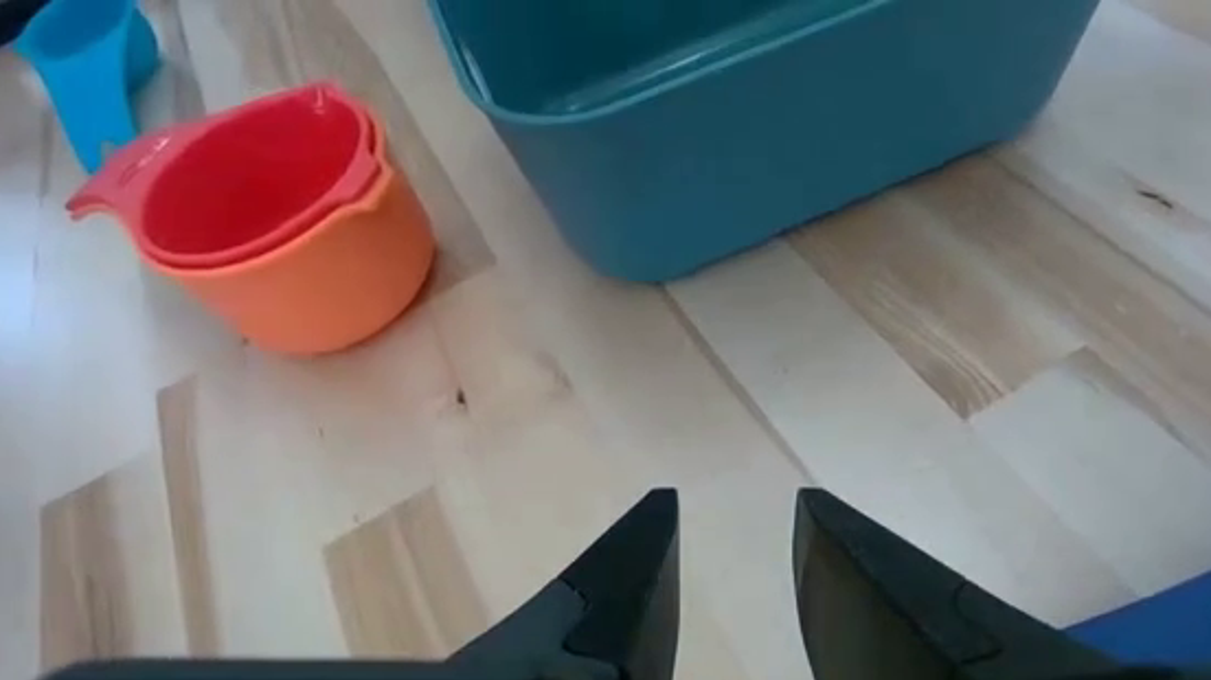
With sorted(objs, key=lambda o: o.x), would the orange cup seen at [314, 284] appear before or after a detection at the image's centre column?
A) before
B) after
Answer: A
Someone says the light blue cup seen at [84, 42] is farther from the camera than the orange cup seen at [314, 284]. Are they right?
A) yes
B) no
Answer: A
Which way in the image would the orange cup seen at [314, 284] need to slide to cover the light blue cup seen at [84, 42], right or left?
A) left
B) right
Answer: A
